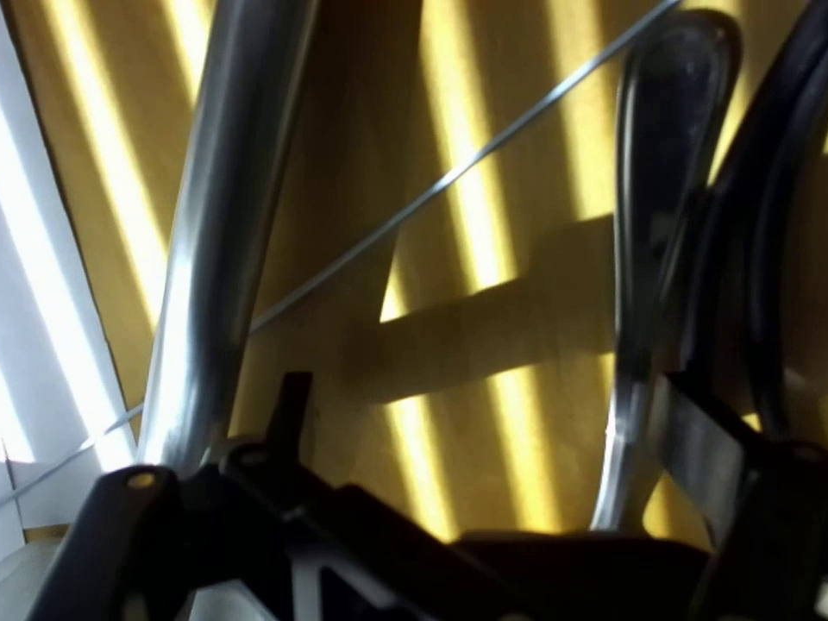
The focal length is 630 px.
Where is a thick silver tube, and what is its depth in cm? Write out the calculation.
Position in the image: (225, 216)
Endpoints: (174, 220), (267, 240)
Size in the image = sqrt((267 - 174)**2 + (240 - 220)**2) = 95 px
Real size ~ 2.0 cm
Depth = focal length * real size / size in the image = 630 * 2.0 / 95 = 13.3 cm
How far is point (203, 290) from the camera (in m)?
0.137
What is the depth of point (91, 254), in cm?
16.6
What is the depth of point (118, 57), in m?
0.152
